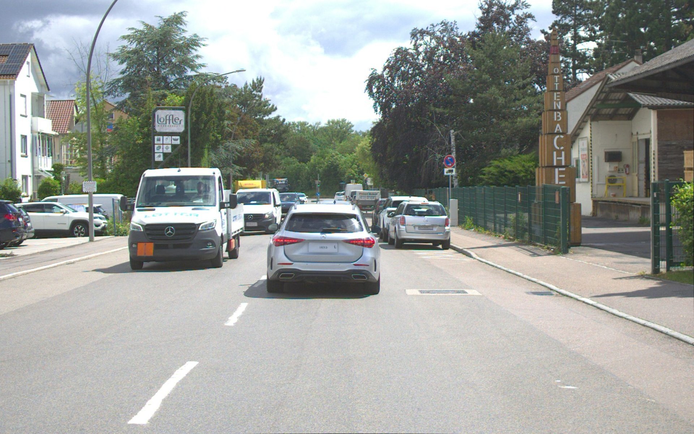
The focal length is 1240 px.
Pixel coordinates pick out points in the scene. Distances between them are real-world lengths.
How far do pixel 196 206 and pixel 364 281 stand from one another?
32.2ft

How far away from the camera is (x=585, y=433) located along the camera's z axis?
27.0 feet

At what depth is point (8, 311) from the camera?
17.8 meters

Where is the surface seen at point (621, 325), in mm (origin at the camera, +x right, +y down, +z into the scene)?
(3511, 1422, 15719)

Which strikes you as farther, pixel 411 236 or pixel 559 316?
pixel 411 236

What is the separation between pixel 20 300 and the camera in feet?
64.9

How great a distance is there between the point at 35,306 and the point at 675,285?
10552mm

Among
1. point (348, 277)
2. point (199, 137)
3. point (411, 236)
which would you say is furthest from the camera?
point (199, 137)

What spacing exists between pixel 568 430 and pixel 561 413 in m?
0.72

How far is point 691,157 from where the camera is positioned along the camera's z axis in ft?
165

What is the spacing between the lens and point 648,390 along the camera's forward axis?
10.3 m

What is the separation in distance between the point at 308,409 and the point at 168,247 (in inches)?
709

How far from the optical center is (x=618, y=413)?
9110 millimetres

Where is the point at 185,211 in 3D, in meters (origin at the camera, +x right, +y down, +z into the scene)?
(-3.52, -0.03, 27.44)

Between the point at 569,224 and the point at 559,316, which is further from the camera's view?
the point at 569,224

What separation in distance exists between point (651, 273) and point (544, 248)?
1048cm

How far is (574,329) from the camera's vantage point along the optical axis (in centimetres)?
1507

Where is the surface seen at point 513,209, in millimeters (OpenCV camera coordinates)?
(5852, -119, 43045)

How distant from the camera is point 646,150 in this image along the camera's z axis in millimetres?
61972

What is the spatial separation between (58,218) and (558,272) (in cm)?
3054

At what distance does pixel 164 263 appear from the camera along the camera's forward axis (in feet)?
94.7

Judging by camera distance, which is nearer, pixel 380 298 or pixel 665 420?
pixel 665 420

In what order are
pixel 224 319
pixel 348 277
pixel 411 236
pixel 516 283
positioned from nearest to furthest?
pixel 224 319, pixel 348 277, pixel 516 283, pixel 411 236
